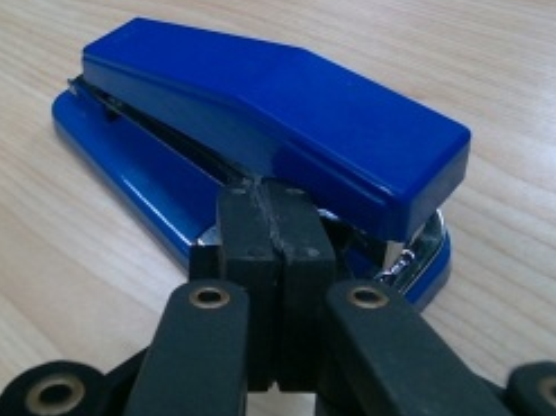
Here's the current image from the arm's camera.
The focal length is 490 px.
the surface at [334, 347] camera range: 7 centimetres
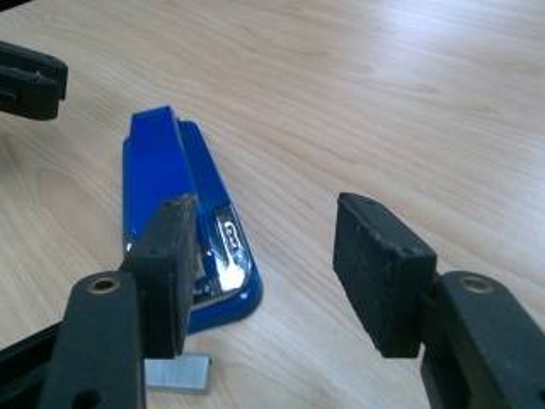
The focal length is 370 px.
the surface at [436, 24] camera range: 33 centimetres
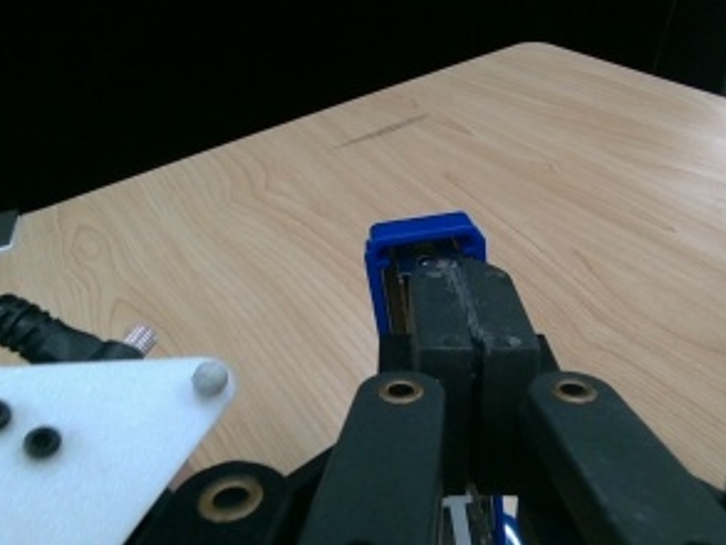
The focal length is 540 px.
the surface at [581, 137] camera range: 40 centimetres
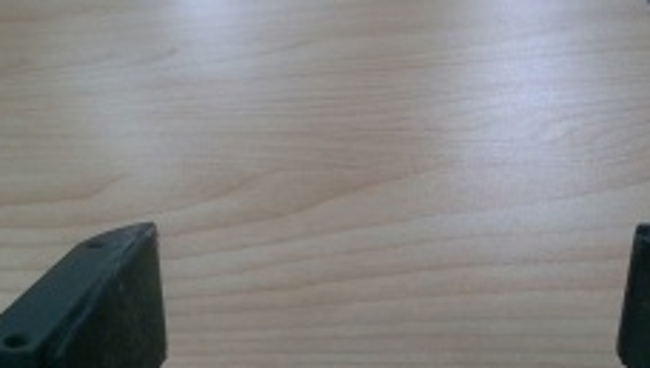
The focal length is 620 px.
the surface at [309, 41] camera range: 29 centimetres
